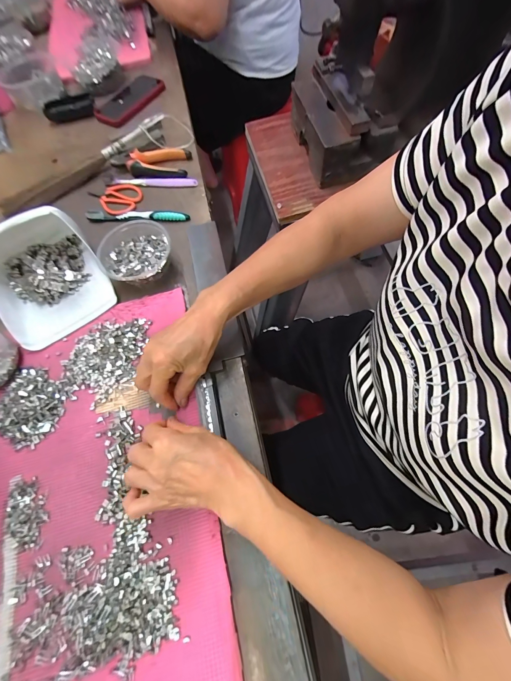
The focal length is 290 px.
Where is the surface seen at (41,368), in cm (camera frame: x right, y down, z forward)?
(-29.8, 3.9, 40.0)

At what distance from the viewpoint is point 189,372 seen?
1.070 ft

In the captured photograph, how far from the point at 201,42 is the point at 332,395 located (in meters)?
0.99

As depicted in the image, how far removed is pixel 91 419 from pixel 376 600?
0.35 meters

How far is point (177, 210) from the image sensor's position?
51.1 cm

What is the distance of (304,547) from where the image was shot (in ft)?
0.79

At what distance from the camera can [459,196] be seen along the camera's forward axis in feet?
0.75

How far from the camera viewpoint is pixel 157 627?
276 millimetres

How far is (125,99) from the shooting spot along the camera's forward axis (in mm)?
690

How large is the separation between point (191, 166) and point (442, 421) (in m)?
0.57

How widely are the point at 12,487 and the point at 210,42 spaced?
111.0 centimetres

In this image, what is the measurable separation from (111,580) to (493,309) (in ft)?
1.37

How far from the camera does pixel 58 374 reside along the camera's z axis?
0.39 metres

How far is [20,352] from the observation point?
40.8cm

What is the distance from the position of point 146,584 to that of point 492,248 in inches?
16.69

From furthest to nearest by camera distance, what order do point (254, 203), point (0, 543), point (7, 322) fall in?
point (254, 203)
point (7, 322)
point (0, 543)

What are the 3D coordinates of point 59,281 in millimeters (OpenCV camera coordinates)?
(-302, -90, 442)

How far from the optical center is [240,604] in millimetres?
285

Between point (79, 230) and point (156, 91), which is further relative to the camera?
point (156, 91)

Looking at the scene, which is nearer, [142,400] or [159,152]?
[142,400]

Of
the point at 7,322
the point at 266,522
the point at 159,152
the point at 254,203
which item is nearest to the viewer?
the point at 266,522

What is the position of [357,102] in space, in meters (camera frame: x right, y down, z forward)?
(0.178, -0.416, 0.502)

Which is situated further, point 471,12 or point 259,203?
point 259,203
